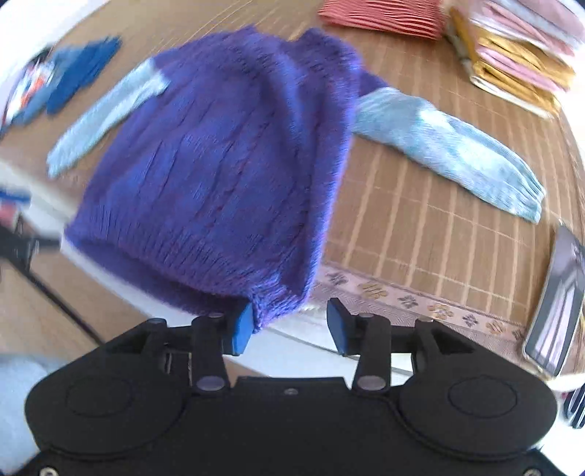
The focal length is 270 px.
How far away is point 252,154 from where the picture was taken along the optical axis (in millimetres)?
255

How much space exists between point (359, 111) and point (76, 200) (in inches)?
14.91

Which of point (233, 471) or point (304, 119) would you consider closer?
point (233, 471)

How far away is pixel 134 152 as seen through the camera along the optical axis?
28.1 cm

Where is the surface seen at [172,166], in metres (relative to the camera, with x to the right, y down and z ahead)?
(-0.122, -0.079, 0.260)

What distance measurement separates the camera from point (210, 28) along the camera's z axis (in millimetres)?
393

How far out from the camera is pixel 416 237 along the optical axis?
0.763 ft

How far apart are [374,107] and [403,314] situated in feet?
0.695

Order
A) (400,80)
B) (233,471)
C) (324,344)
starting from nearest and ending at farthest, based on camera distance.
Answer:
(233,471) → (324,344) → (400,80)

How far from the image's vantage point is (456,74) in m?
0.295

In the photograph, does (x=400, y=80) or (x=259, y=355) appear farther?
(x=400, y=80)

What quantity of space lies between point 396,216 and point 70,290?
0.379 m

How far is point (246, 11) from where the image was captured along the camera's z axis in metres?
0.411

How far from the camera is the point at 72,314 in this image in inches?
9.46

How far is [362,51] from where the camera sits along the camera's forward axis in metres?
0.320

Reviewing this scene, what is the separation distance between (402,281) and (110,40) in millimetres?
830

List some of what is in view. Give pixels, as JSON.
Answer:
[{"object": "phone", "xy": [555, 304]}]

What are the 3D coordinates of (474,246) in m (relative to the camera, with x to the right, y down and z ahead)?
(0.181, 0.005, 0.221)
